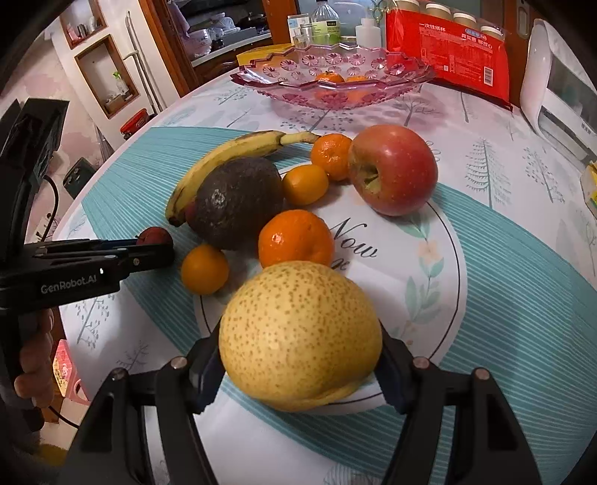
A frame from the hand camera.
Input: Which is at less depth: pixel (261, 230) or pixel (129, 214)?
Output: The nearer to the camera, of pixel (261, 230) and pixel (129, 214), is pixel (261, 230).
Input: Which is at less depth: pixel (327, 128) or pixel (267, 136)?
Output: The nearer to the camera, of pixel (327, 128) and pixel (267, 136), is pixel (267, 136).
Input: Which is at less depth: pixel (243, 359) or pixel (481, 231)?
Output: The nearer to the camera, of pixel (243, 359) and pixel (481, 231), is pixel (243, 359).
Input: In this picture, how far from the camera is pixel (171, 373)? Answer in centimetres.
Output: The depth of pixel (171, 373) is 6.6 cm.
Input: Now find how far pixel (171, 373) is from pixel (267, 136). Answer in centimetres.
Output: The segment joining pixel (267, 136) and pixel (171, 373) has a length of 20.0 cm.
